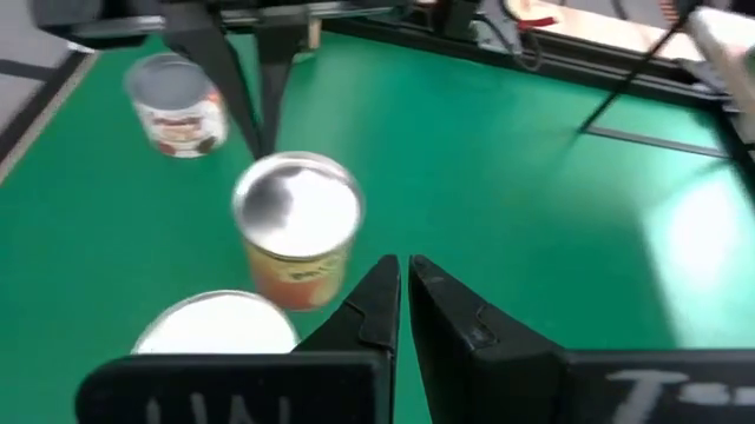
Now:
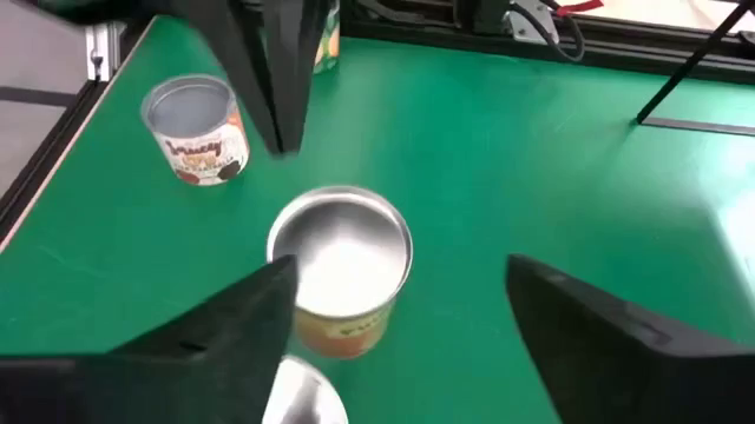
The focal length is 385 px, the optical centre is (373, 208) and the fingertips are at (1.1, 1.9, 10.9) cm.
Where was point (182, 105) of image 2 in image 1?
[165, 79]
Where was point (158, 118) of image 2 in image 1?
[142, 88]
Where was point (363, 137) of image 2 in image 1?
[337, 124]
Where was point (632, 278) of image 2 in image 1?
[564, 263]
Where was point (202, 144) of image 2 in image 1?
[182, 117]
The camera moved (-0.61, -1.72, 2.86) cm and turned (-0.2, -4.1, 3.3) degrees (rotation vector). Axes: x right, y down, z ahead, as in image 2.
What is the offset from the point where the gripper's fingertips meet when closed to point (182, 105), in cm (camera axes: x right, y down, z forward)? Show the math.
Match in image 1: (165, 79)
Lens distortion: small
Without the rotation = (165, 79) rotated by (0.2, 4.1, -3.3) degrees = (192, 93)
Shift in y = 93 − 105 = -12 px
Pixels from centre = 93 − 208 = -115 px
Depth = (focal length × move down − pixels from centre × move ahead) / shift = (385 × (-1.72) − (-115) × 2.86) / (-12) = (-662.2 − (-328.9)) / (-12) = -333.3 / (-12) = 27.8 cm
Right of the camera = (x − centre x) × depth / focal length = (182 − 373) × 27.8 / 385 = -13.8 cm
Down from the camera = (y − centre y) × depth / focal length = (105 − 208) × 27.8 / 385 = -7.4 cm
From the fingertips = (right, down, depth) − fingertips = (-13.8, -7.4, 27.8) − (1.1, 1.9, 10.9) = (-14.9, -9.3, 16.9) cm
Between the fingers? no
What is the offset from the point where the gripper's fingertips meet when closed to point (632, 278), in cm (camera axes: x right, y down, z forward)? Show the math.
Match in image 1: (564, 263)
Lens distortion: small, but the shift is too small to rely on once the turn is undone
Estimated depth ≈ 29.2 cm
Right of the camera ≈ 19.9 cm
Down from the camera ≈ 5.4 cm
From the fingertips = (right, down, depth) − fingertips = (19.9, 5.4, 29.2) − (1.1, 1.9, 10.9) = (18.8, 3.5, 18.3) cm
Between the fingers? no
